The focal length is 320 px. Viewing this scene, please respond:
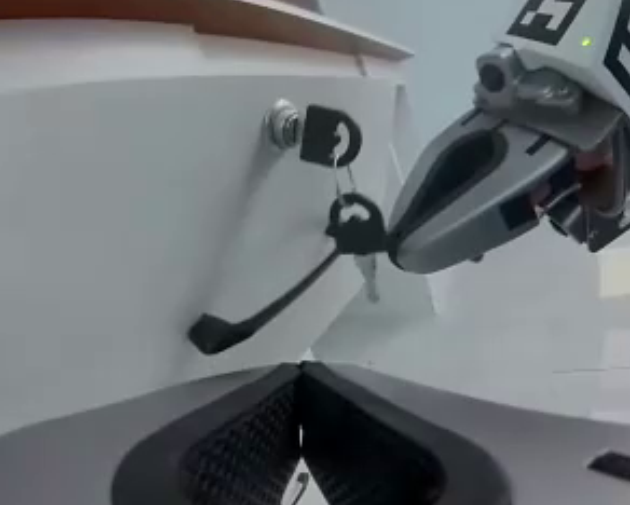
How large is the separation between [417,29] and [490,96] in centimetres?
175.1

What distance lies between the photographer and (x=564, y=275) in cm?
83.2

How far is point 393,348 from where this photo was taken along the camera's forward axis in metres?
0.823

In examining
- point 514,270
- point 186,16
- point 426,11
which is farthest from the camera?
point 426,11

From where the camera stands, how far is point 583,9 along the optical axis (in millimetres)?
112

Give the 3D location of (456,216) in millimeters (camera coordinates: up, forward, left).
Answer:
(17, 160, -72)

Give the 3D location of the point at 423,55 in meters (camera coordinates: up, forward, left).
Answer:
(1.051, 1.524, -0.604)

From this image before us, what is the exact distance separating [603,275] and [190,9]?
3.582ft

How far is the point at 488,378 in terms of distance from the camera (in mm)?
619

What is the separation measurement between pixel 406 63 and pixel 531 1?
1.734 m

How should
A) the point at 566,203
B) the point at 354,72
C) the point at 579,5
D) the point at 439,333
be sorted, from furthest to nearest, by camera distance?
the point at 439,333 > the point at 354,72 > the point at 566,203 > the point at 579,5

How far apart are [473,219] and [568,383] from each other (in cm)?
60.6

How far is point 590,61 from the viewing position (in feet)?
0.358

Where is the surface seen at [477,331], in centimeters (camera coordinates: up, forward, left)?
(-20.2, 77.0, -39.9)

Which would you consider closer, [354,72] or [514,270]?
[354,72]

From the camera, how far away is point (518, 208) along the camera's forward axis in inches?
5.92

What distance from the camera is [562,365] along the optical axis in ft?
1.861

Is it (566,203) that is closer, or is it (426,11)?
(566,203)

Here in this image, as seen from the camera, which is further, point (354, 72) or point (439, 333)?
point (439, 333)

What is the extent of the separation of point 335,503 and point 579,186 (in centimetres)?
20.0

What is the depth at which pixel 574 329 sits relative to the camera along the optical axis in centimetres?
64.0

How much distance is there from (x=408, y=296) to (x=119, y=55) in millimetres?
867

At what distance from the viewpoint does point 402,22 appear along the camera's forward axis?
148.9 centimetres
